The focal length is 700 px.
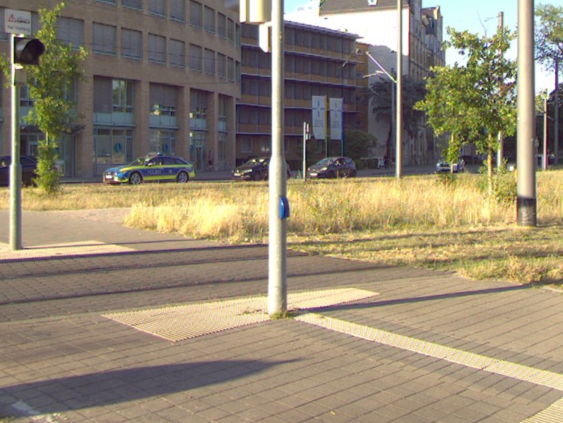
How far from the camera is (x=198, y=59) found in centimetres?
5809

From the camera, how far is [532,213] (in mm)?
15821

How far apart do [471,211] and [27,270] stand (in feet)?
32.8

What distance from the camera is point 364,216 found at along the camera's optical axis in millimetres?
14279

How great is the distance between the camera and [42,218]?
43.7 ft

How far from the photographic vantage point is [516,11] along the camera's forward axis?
14.2 meters

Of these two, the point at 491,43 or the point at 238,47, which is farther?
the point at 238,47

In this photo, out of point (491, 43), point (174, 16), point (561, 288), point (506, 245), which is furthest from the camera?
point (174, 16)

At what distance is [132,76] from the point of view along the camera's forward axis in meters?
50.8

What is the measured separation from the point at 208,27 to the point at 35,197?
44.6 meters

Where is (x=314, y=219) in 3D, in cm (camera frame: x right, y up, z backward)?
(62, -13, -1337)

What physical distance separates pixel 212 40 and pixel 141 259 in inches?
2106

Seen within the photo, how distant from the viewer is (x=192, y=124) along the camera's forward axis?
5841 centimetres

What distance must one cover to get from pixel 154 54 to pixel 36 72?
33402 mm

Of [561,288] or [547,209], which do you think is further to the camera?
[547,209]

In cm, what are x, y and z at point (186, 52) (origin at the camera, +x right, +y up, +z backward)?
(-788, 1253, -5599)

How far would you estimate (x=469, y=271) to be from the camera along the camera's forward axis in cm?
838

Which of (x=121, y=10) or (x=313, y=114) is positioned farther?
(x=313, y=114)

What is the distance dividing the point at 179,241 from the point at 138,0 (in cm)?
4342

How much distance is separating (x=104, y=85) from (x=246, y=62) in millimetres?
30182

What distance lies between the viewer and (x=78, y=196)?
1844 cm

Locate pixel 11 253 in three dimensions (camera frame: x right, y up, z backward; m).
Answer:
(-3.71, -0.56, -9.45)

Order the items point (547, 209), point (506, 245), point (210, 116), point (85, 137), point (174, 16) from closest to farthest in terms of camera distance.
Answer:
point (506, 245)
point (547, 209)
point (85, 137)
point (174, 16)
point (210, 116)
